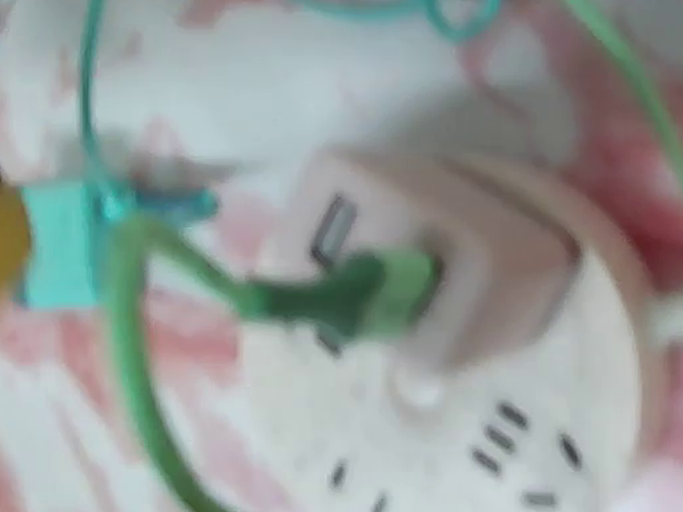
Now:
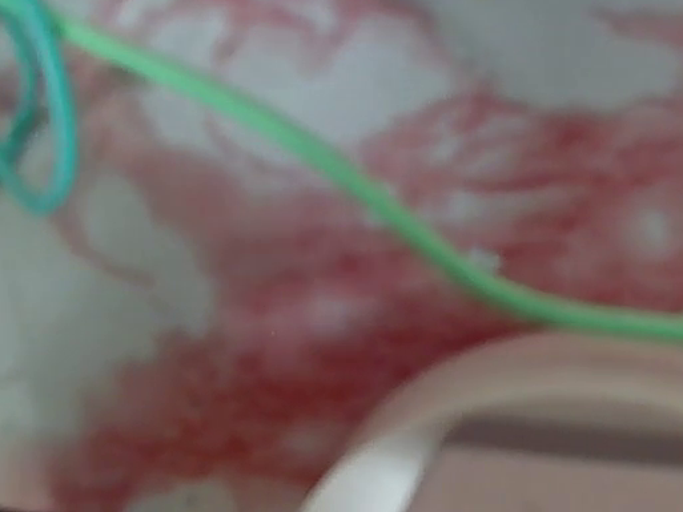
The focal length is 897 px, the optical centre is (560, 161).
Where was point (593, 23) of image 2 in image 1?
out of view
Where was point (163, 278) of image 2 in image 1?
[540, 118]
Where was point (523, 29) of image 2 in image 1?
out of view
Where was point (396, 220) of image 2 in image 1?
out of view
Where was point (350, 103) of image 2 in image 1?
out of view
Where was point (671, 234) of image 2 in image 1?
out of view
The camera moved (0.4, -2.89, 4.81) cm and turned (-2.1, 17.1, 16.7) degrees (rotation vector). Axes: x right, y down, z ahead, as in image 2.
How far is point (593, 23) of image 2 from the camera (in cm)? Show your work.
Same point in image 1: out of view, so can't triangulate
Estimated depth: about 14.7 cm
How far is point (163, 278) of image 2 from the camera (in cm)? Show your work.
Same point in image 1: (540, 118)
Lens distortion: too large to triangulate
Estimated depth: about 15.3 cm
